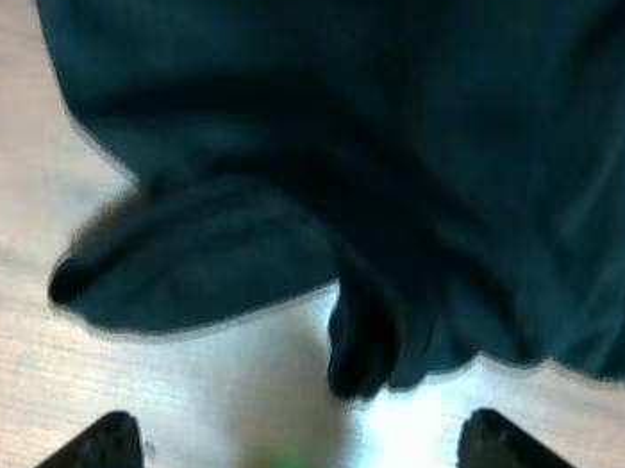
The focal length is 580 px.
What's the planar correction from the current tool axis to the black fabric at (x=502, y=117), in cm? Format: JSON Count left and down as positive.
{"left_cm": -5.7, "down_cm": -3.0}

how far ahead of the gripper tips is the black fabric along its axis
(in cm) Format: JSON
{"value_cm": 9.1}

